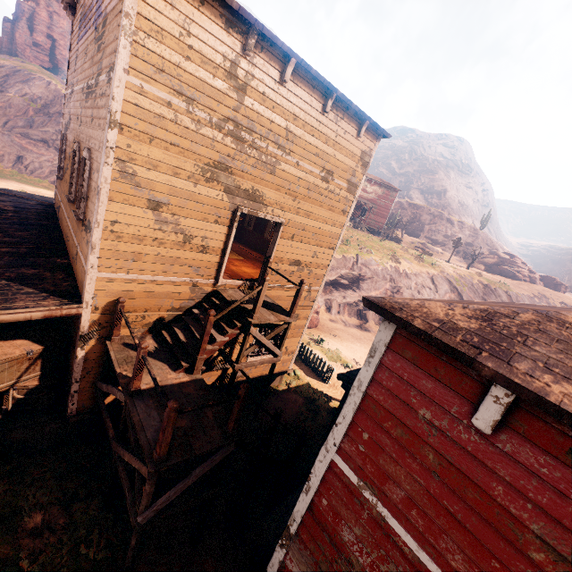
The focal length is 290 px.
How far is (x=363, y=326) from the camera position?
971 inches

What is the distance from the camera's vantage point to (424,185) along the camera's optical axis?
65.9 meters

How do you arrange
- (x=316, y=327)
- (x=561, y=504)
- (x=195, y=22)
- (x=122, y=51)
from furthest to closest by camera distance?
(x=316, y=327) → (x=195, y=22) → (x=122, y=51) → (x=561, y=504)

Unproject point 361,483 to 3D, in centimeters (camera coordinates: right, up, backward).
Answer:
(91, -238, -345)

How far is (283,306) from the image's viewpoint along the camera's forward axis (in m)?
10.8

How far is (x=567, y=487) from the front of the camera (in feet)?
7.21

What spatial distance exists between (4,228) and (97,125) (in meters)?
6.18

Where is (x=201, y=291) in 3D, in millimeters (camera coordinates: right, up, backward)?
(-2455, -169, -8312)

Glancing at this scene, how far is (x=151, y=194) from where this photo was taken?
643 cm

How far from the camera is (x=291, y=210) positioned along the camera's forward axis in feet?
29.9

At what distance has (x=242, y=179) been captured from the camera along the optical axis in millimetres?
7645

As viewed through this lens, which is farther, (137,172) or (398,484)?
(137,172)

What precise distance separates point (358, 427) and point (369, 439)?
6.8 inches

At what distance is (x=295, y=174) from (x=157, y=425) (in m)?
7.30

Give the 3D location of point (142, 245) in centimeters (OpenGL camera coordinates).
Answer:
(-340, 96, -678)

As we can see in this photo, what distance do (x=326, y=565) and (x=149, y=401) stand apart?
401 cm

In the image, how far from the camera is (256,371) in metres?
11.5

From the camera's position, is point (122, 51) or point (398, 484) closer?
point (398, 484)

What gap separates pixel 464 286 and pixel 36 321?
34355mm

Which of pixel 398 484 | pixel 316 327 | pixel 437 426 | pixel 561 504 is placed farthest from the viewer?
pixel 316 327

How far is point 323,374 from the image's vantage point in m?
15.4

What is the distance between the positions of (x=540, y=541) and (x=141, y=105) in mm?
8165
